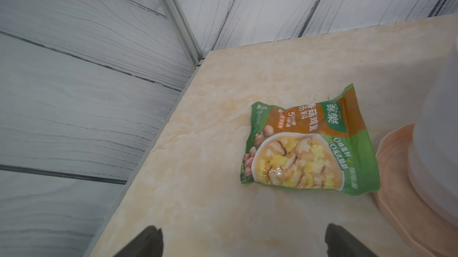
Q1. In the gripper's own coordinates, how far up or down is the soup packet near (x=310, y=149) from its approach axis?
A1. Shift 2 centimeters down.

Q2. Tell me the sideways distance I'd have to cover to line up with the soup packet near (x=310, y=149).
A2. Should be 8 centimeters right.

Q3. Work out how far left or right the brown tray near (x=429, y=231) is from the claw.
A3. It comes to 16 centimeters right.

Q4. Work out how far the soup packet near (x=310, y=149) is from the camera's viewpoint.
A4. Roughly 20 centimeters.

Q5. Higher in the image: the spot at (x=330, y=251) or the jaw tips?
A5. The jaw tips are higher in the image.

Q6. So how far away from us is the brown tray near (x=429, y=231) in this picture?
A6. Somewhere near 15 centimeters.

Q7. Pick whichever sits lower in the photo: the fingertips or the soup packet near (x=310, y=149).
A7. In the photo, the fingertips appear lower than the soup packet near (x=310, y=149).

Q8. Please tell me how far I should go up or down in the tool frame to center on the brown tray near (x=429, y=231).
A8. About 5 centimeters down.

